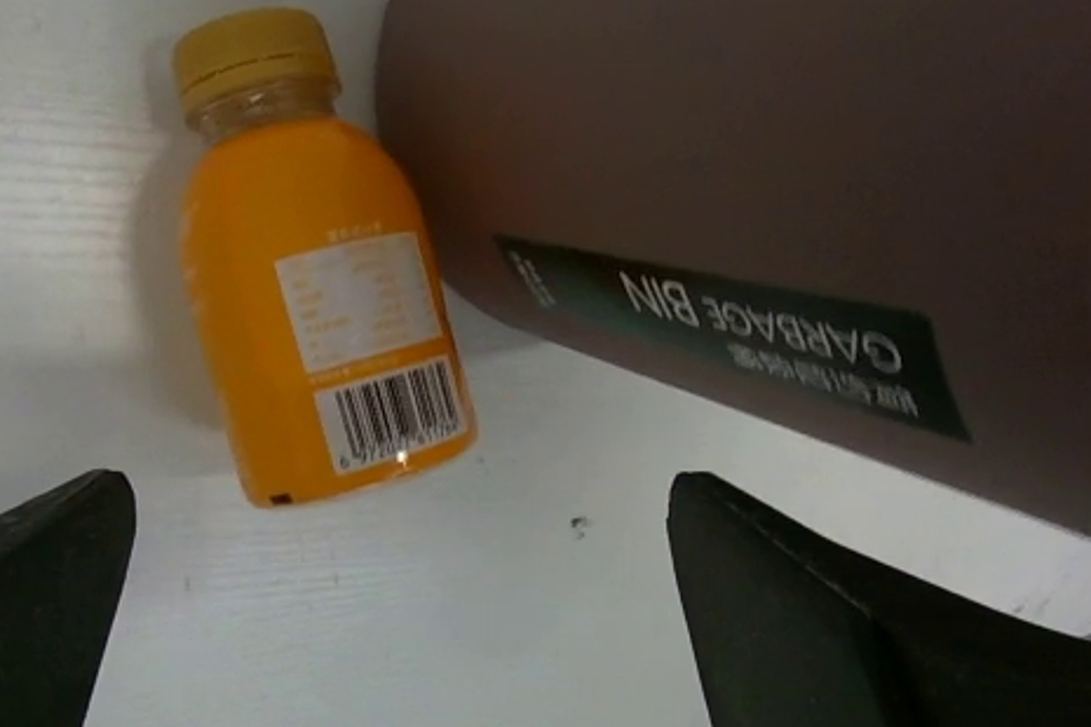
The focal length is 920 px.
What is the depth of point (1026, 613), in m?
0.53
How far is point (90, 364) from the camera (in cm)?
24.5
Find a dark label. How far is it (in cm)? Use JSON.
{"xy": [866, 355], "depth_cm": 14.2}
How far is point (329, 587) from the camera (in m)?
0.29
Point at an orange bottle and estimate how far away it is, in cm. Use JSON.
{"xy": [310, 270], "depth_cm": 20.6}
